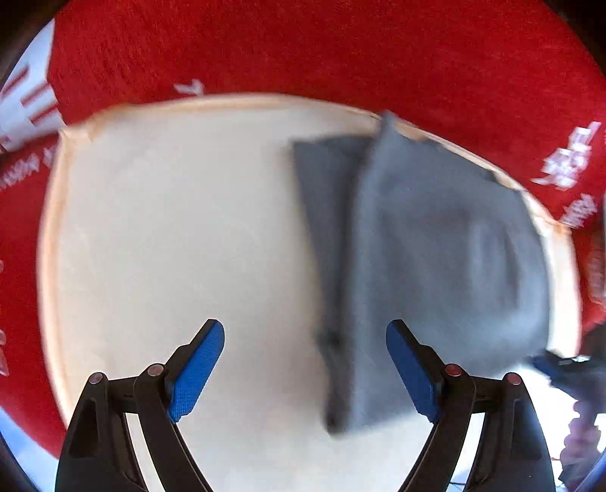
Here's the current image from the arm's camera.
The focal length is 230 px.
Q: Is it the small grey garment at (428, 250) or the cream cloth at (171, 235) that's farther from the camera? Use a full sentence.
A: Looking at the small grey garment at (428, 250) and the cream cloth at (171, 235), the one further back is the small grey garment.
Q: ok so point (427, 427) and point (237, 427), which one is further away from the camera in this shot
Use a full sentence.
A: Comparing point (427, 427) with point (237, 427), the object at greater depth is point (427, 427).
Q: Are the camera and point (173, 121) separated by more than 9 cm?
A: yes
